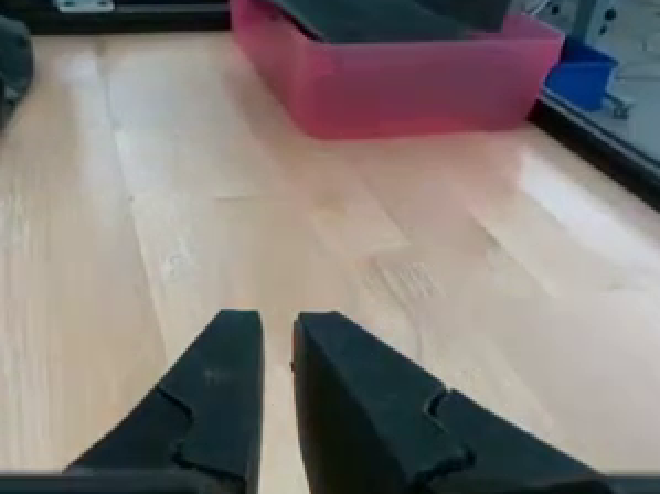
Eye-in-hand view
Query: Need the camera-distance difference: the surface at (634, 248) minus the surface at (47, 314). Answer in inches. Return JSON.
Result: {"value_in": 4.7}
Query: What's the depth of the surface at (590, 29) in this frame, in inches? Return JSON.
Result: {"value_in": 127.6}
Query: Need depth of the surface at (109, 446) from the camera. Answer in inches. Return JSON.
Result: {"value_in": 2.5}
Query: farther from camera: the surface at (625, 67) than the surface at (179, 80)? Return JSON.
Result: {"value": true}
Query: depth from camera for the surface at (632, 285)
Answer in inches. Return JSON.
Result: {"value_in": 15.3}
